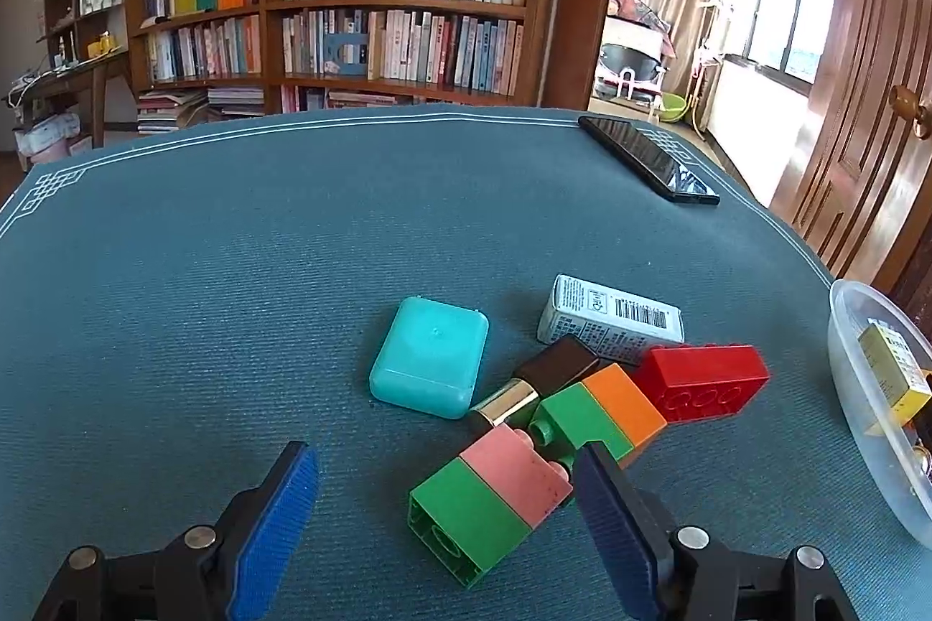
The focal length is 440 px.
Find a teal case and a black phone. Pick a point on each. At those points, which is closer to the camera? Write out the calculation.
Teal case: at (427, 361), depth ≈ 16.8 cm
Black phone: at (647, 160), depth ≈ 36.2 cm
Comparison: 16.8 < 36.2
Closer to the camera: teal case
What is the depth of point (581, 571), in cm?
13.1
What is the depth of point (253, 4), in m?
1.02
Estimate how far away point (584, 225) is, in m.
0.27
